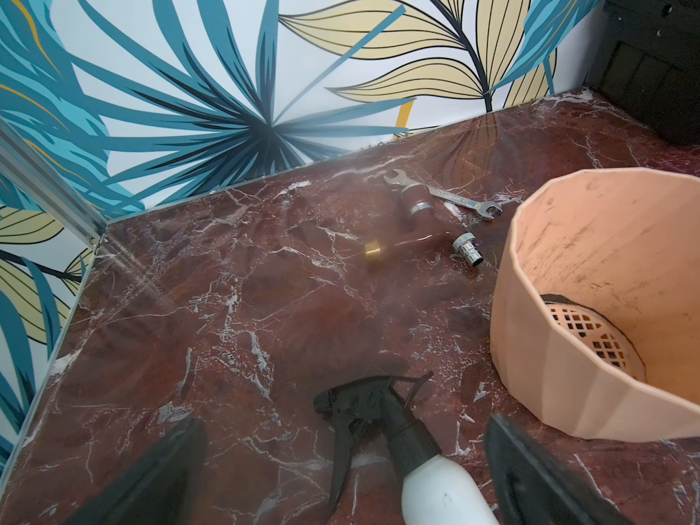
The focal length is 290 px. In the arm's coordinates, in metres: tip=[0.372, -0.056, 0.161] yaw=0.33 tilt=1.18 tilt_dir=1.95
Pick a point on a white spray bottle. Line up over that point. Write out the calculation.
White spray bottle: pixel (436, 486)
Going straight down, the gripper lands at: (369, 483)
Offset right in the image ≈ 0.040 m
Offset up in the image ≈ -0.006 m
Image right, in the arm's axes = (cos(yaw), sin(yaw)) = (cos(0.33), sin(0.33)) = (0.946, 0.324)
Image up, in the arm's axes = (-sin(yaw), cos(yaw)) = (-0.324, 0.946)
Move = offset right × image right + offset up × image up = 0.040 × (0.946, 0.324) + (-0.006) × (-0.324, 0.946) = (0.040, 0.007) m
Target = tip + move = (0.372, -0.056) + (0.040, 0.007) = (0.412, -0.049) m
Length of the move = √(0.040² + 0.007²) = 0.041 m
Lined up before the move (within 0.02 m)? 0.041 ≥ 0.02, so no
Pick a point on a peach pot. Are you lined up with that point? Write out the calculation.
Peach pot: pixel (605, 410)
Going straight down, the gripper lands at: (369, 483)
Offset right in the image ≈ 0.117 m
Offset up in the image ≈ 0.015 m
Image right, in the arm's axes = (cos(yaw), sin(yaw)) = (cos(0.33), sin(0.33)) = (0.946, 0.324)
Image up, in the arm's axes = (-sin(yaw), cos(yaw)) = (-0.324, 0.946)
Move = offset right × image right + offset up × image up = 0.117 × (0.946, 0.324) + 0.015 × (-0.324, 0.946) = (0.106, 0.052) m
Target = tip + move = (0.372, -0.056) + (0.106, 0.052) = (0.478, -0.004) m
Length of the move = √(0.106² + 0.052²) = 0.118 m
Lined up (within 0.02 m)? 0.118 ≥ 0.02, so no
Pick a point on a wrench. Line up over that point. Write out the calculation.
Wrench: pixel (441, 193)
Going straight down, the gripper lands at: (369, 483)
Offset right in the image ≈ 0.107 m
Offset up in the image ≈ 0.271 m
Image right, in the arm's axes = (cos(yaw), sin(yaw)) = (cos(0.33), sin(0.33)) = (0.946, 0.324)
Image up, in the arm's axes = (-sin(yaw), cos(yaw)) = (-0.324, 0.946)
Move = offset right × image right + offset up × image up = 0.107 × (0.946, 0.324) + 0.271 × (-0.324, 0.946) = (0.013, 0.291) m
Target = tip + move = (0.372, -0.056) + (0.013, 0.291) = (0.385, 0.235) m
Length of the move = √(0.013² + 0.291²) = 0.291 m
Lined up before the move (within 0.02 m)? 0.291 ≥ 0.02, so no
